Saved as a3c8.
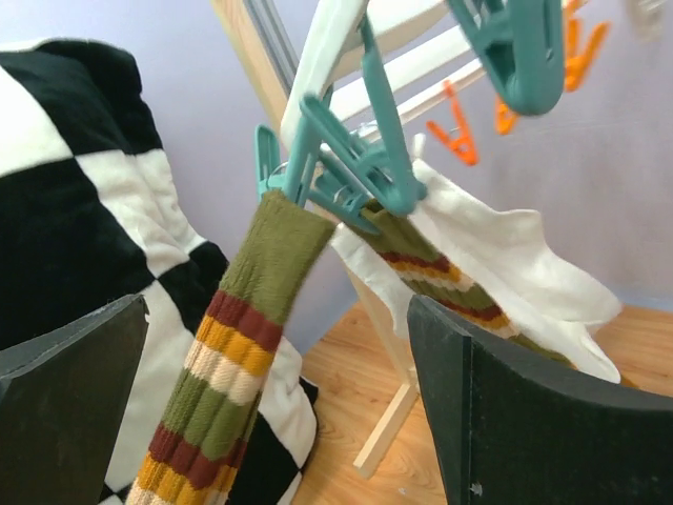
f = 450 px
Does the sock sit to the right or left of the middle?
Left
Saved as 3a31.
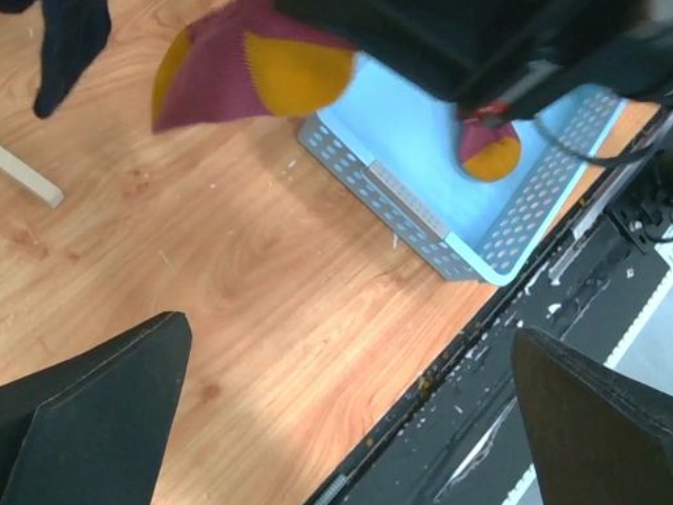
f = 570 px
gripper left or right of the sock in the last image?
Left
